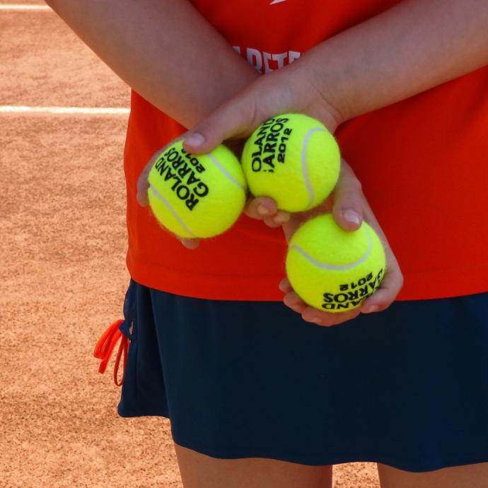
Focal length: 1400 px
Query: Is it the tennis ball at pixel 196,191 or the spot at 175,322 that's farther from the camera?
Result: The spot at 175,322.
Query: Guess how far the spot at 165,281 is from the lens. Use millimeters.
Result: About 1076 mm.
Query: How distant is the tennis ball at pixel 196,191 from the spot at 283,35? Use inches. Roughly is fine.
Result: About 5 in.
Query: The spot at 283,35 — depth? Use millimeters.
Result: About 986 mm.
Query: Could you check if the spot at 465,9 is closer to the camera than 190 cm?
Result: Yes.
